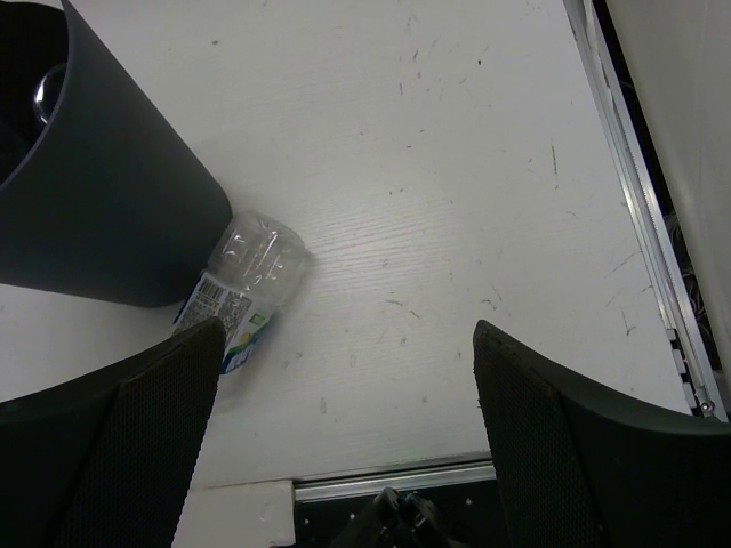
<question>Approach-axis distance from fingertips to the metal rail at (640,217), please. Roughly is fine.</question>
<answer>23 cm</answer>
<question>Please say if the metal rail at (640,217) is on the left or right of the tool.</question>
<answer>right</answer>
